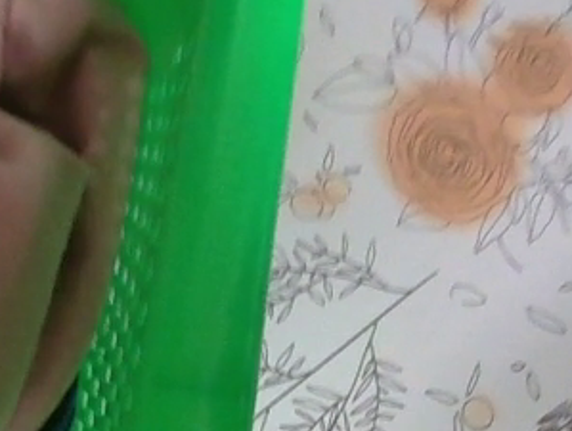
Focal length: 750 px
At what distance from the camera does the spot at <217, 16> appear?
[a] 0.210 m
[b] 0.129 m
b
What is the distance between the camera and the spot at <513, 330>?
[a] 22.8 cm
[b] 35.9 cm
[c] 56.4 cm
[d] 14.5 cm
a
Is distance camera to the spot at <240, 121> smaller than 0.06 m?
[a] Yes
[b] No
b
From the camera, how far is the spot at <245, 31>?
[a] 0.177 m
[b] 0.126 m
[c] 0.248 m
b
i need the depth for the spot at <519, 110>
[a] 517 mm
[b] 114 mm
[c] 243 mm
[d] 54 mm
c
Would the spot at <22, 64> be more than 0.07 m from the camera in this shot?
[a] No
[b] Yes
b
